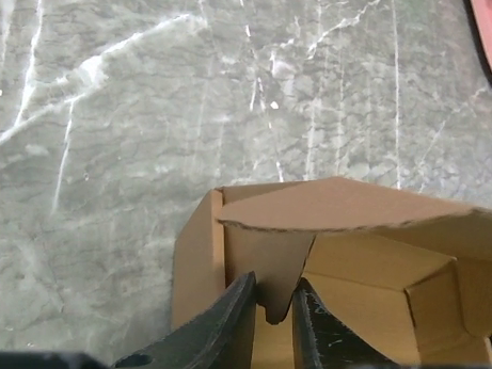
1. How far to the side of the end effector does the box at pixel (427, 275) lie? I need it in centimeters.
Roughly 9.9 cm right for the box at pixel (427, 275).
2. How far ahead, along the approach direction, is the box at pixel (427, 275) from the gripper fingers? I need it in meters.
Approximately 0.080 m.
